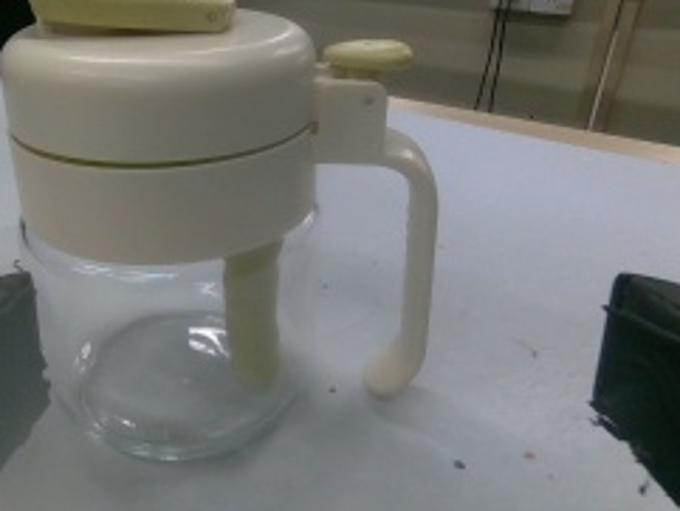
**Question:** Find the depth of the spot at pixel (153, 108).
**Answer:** Estimated at 4.8 inches.

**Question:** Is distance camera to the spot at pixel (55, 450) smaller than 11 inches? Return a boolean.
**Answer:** true

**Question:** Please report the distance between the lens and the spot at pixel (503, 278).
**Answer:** It's 10.7 inches away.

